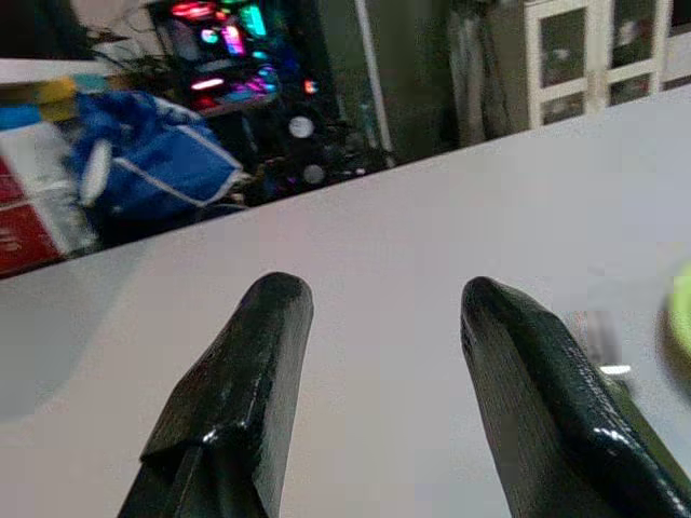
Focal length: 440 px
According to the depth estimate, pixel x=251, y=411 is 60 millimeters from the camera.
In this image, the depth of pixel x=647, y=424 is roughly 59 millimeters.
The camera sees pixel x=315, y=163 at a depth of 1045 millimeters.
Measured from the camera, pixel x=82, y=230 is 766 millimeters away.
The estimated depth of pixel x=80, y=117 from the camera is 775 millimeters.
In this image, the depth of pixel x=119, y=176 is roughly 764 millimeters.
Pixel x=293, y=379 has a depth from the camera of 87 millimeters.
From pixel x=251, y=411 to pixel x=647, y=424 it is 54 millimeters.
